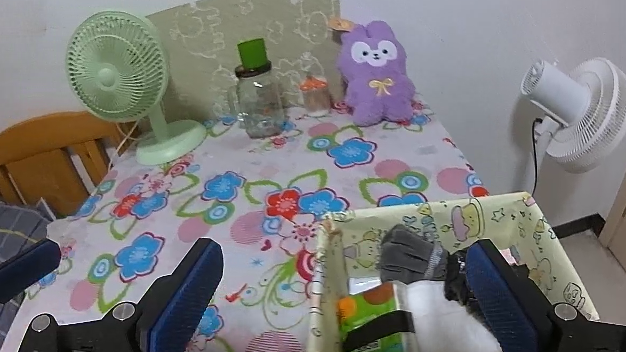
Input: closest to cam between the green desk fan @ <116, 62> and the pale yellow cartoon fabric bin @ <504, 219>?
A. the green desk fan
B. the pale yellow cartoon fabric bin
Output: B
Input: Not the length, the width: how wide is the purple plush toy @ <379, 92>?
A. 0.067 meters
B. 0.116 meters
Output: B
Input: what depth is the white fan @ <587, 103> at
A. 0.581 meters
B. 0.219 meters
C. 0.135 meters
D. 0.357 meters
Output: A
